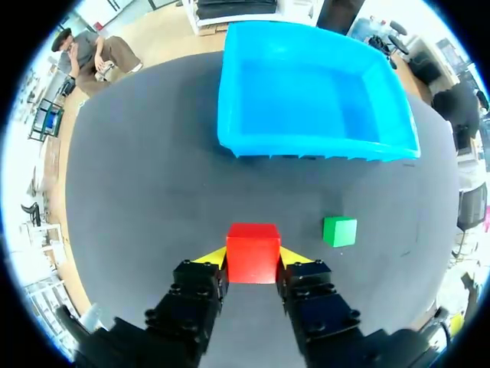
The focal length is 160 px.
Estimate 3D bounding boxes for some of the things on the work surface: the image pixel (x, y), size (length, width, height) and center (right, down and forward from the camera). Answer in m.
1. green cube: [338, 231], [0.032, 0.031, 0.029], [0.107, 0.052, 0.157] m

